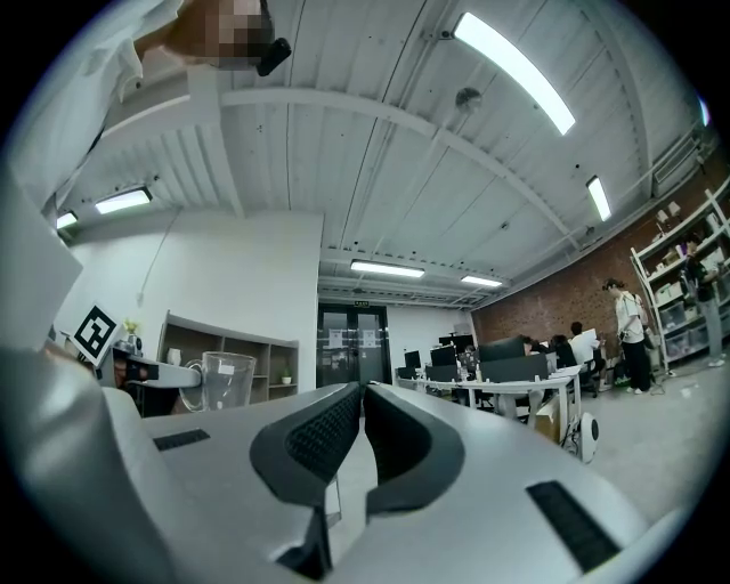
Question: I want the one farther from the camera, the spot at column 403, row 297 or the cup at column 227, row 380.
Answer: The spot at column 403, row 297

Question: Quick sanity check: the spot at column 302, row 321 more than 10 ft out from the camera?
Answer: No

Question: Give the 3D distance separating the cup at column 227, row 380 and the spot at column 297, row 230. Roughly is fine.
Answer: About 6 ft

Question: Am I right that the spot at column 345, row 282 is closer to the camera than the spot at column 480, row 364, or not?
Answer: No

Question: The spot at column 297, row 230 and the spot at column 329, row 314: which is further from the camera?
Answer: The spot at column 329, row 314

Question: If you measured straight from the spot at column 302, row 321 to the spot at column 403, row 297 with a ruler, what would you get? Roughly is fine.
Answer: About 11 ft

